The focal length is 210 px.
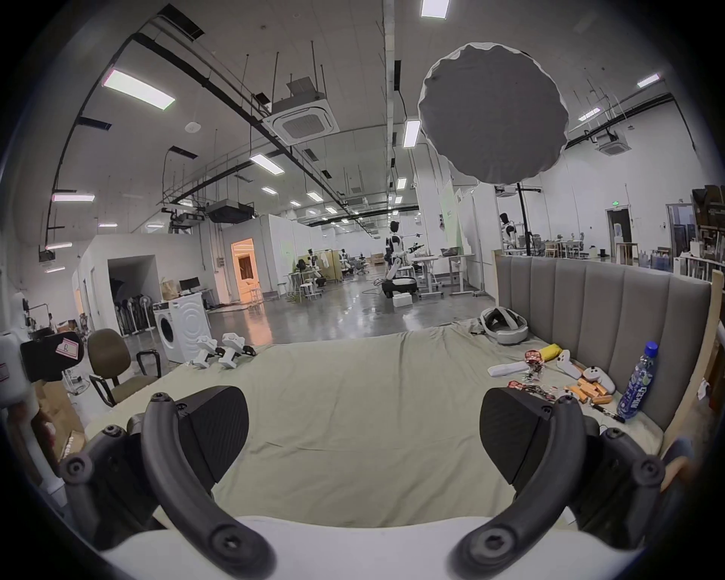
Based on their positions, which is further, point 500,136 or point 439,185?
point 439,185

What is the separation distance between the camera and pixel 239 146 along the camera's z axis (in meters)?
4.481

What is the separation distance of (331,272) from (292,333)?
4.381m

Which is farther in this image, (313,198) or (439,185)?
(313,198)

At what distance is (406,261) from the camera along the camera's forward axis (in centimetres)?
464.8

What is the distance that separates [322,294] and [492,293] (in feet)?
15.059

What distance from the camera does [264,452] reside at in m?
0.416

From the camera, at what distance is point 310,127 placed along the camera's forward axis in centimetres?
285.1

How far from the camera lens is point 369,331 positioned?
2749 millimetres

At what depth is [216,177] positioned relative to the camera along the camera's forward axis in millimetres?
4252

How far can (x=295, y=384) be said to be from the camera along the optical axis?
76.9 cm

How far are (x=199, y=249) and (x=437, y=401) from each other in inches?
348.02

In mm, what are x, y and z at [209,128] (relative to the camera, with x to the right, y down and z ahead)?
(-3872, -4100, 3447)

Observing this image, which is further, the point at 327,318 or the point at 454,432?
the point at 327,318

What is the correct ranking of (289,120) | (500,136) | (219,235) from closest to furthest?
1. (500,136)
2. (289,120)
3. (219,235)

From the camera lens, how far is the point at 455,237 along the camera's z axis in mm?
3737

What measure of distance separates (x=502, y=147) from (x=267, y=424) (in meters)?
1.581

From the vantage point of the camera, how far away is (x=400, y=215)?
7.114m

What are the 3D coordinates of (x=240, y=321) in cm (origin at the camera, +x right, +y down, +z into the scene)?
(-276.3, 70.6, 434.7)

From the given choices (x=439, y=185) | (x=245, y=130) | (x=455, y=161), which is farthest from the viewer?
(x=439, y=185)

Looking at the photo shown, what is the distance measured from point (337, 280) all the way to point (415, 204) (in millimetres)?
3836

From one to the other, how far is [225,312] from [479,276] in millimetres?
6786

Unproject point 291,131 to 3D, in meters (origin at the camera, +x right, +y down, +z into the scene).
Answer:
(-1.197, -2.668, 2.841)
